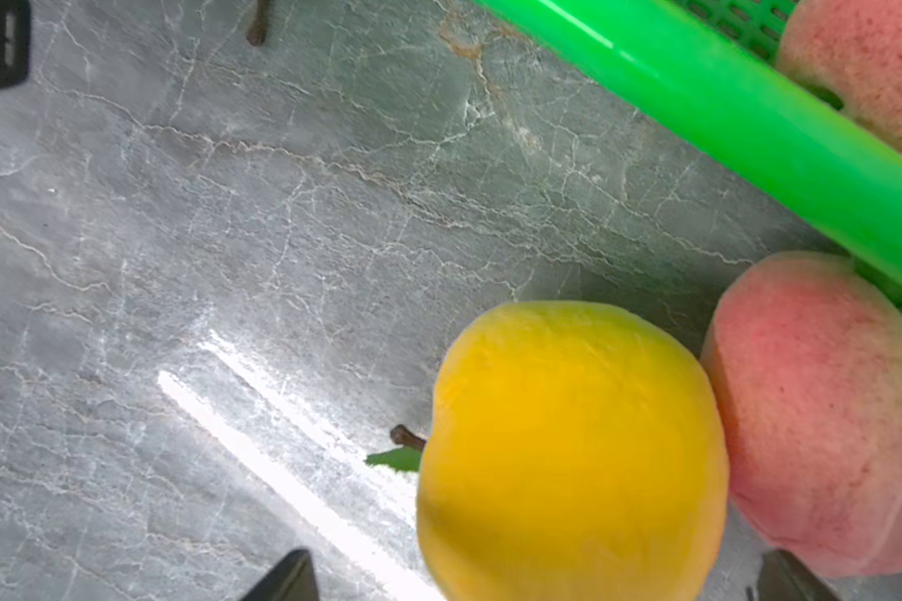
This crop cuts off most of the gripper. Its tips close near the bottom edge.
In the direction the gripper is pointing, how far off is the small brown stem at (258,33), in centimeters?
Approximately 13.2 centimeters
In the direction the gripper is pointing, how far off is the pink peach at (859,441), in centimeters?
Approximately 2.3 centimeters
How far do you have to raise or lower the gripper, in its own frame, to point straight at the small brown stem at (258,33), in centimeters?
Up by 7.5 centimeters
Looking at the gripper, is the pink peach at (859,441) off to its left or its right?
Right
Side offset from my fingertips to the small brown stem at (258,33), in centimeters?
Left by 9.2 centimeters
